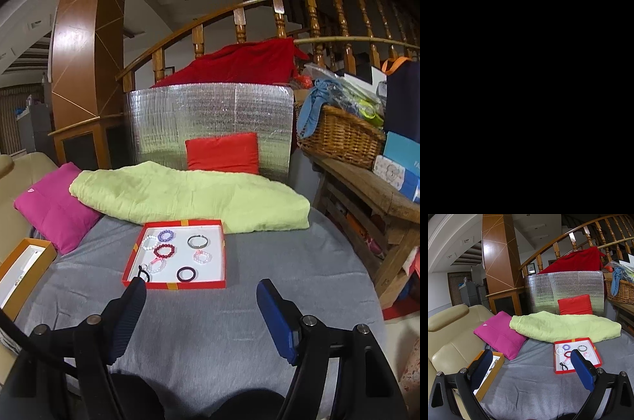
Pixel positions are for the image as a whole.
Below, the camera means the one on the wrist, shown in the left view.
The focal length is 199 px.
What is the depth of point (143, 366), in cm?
31.2
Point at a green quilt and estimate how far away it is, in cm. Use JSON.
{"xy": [190, 197], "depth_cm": 69.0}
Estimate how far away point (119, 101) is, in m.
1.030
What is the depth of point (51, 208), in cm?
61.2
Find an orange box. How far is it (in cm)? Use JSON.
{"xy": [45, 258], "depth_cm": 53.2}
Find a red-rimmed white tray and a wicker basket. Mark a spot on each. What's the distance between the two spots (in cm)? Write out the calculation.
Red-rimmed white tray: pixel (222, 246), depth: about 56.8 cm
Wicker basket: pixel (339, 136), depth: about 57.0 cm
Gap in the image plane: about 62.7 cm
Depth gap = 57.0 - 56.8 = 0.2 cm
Distance = sqrt(gap in the image plane^2 + depth gap^2) = sqrt(62.7^2 + 0.2^2) = 62.7 cm
